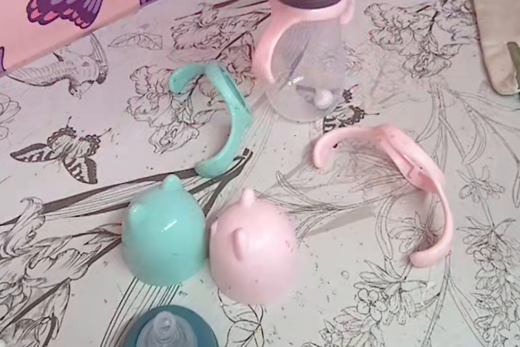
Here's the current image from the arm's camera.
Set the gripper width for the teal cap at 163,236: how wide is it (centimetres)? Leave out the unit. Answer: 6.6
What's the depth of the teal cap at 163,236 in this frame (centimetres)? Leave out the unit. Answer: 37.5
